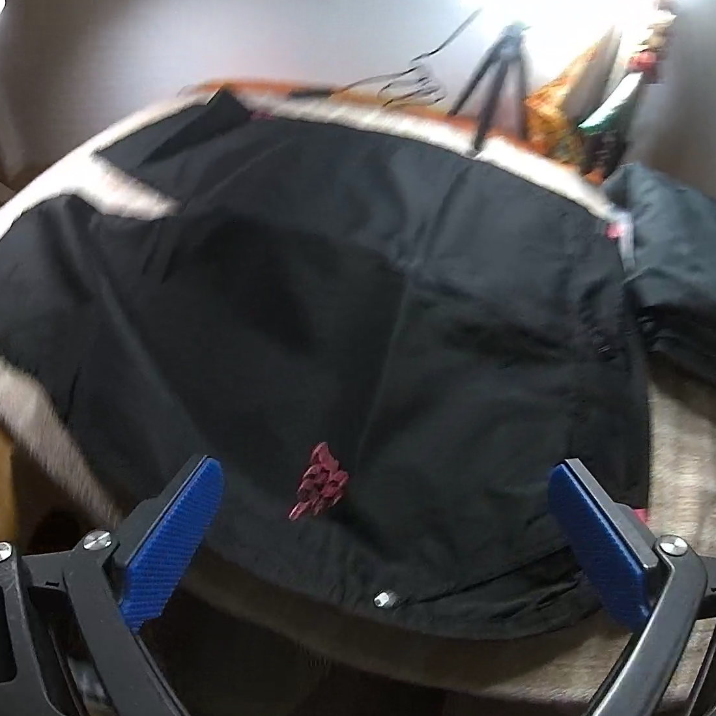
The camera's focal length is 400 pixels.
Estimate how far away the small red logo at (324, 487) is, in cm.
20.4
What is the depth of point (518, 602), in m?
0.16
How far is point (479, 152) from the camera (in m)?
0.46
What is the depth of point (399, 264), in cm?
27.1
